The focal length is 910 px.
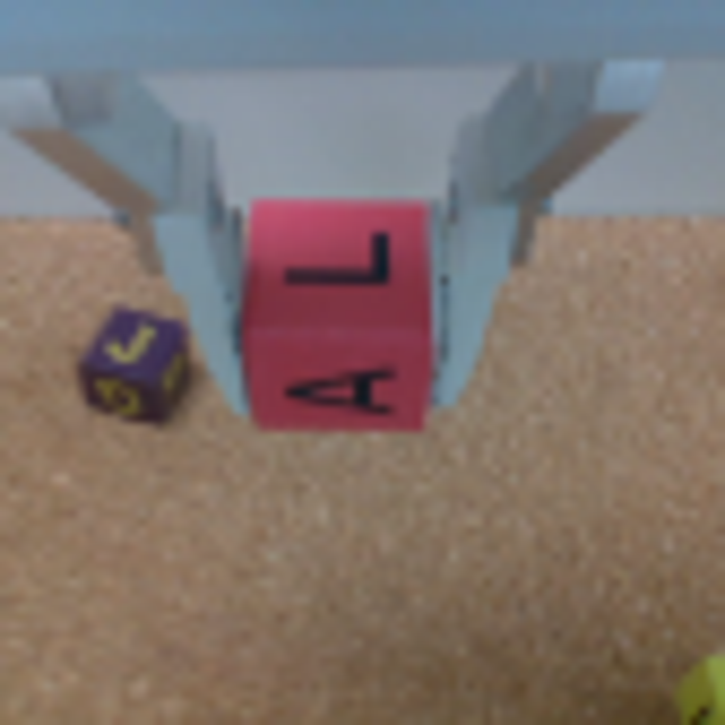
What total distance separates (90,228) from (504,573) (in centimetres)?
28.0

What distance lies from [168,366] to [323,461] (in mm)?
80

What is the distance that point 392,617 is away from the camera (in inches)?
14.29

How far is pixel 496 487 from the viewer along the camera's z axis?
0.40m

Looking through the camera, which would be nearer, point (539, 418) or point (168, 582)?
point (168, 582)

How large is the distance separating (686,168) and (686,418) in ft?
0.53

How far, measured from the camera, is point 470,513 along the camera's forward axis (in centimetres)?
39.5

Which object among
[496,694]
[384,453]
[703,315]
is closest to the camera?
[496,694]

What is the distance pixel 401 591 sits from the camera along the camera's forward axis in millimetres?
370

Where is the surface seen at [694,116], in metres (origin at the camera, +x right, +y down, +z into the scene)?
(0.177, -0.136, 0.502)

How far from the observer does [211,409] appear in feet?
1.37

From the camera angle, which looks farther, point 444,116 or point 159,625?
point 444,116

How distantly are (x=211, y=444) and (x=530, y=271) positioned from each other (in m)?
0.20

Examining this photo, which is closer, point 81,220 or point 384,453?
point 384,453

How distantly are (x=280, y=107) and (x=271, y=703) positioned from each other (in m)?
0.28

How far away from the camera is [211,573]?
0.37 meters

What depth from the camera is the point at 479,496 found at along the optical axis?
401 millimetres

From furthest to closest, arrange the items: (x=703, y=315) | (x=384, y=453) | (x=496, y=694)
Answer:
(x=703, y=315) > (x=384, y=453) > (x=496, y=694)

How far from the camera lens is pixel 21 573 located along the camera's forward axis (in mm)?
365

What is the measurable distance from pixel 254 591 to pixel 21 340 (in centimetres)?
17.2

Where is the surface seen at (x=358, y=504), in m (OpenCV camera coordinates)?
(-0.006, 0.061, 0.394)

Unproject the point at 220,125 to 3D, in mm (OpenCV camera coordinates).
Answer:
(-77, -122, 463)

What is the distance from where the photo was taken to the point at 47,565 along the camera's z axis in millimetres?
367
